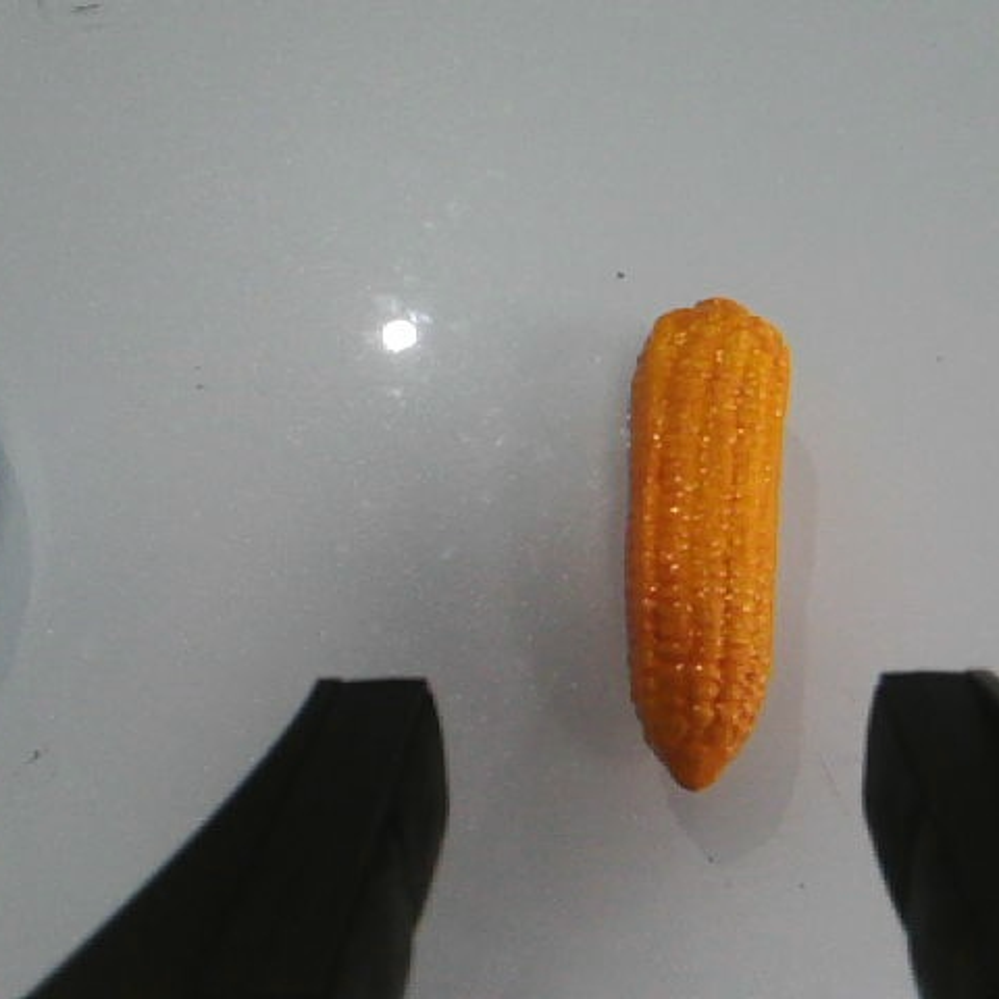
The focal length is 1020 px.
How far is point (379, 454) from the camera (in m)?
0.32
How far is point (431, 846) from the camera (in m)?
0.11
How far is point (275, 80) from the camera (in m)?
0.38
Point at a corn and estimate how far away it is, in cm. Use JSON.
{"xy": [712, 369], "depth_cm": 28.3}
